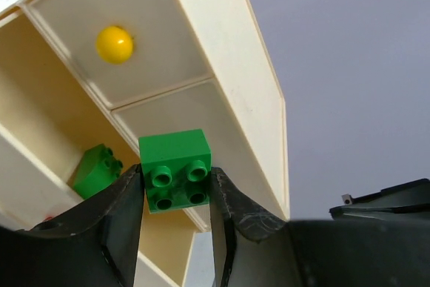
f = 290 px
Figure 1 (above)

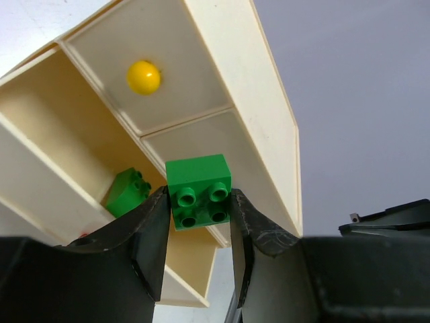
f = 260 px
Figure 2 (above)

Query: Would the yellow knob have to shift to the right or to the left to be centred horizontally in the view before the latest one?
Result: right
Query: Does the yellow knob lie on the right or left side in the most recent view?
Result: left
